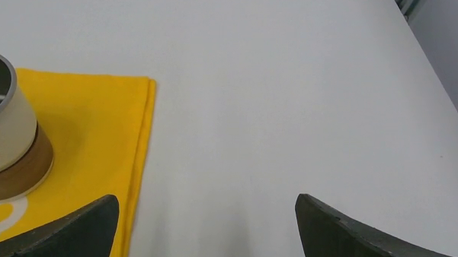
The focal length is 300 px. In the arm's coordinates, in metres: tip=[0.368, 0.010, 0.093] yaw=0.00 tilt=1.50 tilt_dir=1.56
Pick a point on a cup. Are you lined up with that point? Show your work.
Cup: pixel (12, 155)
Where the gripper would land if lowered vertically: (200, 254)
Error right in the image: about -0.122 m
Error up in the image: about 0.043 m
Image right, in the arm's axes = (cos(yaw), sin(yaw)) = (cos(0.00), sin(0.00)) = (1.000, 0.000)
Image up, in the arm's axes = (-sin(yaw), cos(yaw)) = (0.000, 1.000)
Move = error right * image right + error up * image up = -0.122 * (1.000, 0.000) + 0.043 * (0.000, 1.000) = (-0.122, 0.043) m
Target = tip + move = (0.368, 0.010) + (-0.122, 0.043) = (0.246, 0.053) m
Length of the move = sqrt((-0.122)^2 + 0.043^2) = 0.129 m
Lined up (within 0.02 m)? 0.129 >= 0.02, so no
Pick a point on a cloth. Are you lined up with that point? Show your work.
Cloth: pixel (95, 117)
Where the gripper would land if lowered vertically: (200, 254)
Error right in the image: about -0.097 m
Error up in the image: about 0.119 m
Image right, in the arm's axes = (cos(yaw), sin(yaw)) = (cos(0.00), sin(0.00)) = (1.000, 0.000)
Image up, in the arm's axes = (-sin(yaw), cos(yaw)) = (0.000, 1.000)
Move = error right * image right + error up * image up = -0.097 * (1.000, 0.000) + 0.119 * (0.000, 1.000) = (-0.097, 0.119) m
Target = tip + move = (0.368, 0.010) + (-0.097, 0.119) = (0.271, 0.129) m
Length of the move = sqrt((-0.097)^2 + 0.119^2) = 0.154 m
Lined up (within 0.02 m)? 0.154 >= 0.02, so no
